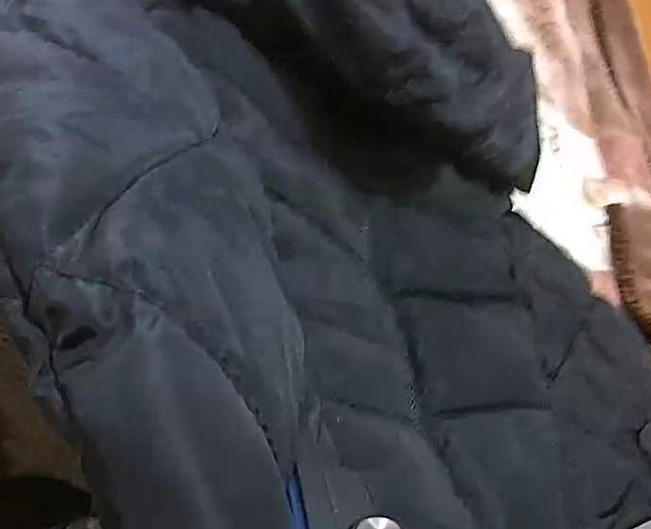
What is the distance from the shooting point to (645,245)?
0.84 m

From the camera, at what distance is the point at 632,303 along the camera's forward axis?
799 millimetres

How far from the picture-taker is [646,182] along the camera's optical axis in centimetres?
93.0

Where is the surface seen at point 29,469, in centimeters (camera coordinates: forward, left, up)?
(19.7, 11.5, -8.2)

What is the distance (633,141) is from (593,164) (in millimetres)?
152

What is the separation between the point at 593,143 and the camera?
2.956ft

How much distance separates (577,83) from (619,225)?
0.26m

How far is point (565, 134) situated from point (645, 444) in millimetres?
605

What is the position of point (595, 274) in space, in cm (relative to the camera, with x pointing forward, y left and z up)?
(79.2, -40.2, -1.4)

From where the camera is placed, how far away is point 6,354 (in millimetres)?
200

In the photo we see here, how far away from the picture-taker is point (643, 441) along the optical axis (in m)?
0.37

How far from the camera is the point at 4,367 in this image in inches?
7.81

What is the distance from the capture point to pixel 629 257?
2.706ft

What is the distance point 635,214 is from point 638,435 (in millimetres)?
596

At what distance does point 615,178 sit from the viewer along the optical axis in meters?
0.89

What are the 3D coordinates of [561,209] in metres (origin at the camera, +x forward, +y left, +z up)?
(0.769, -0.336, 0.077)
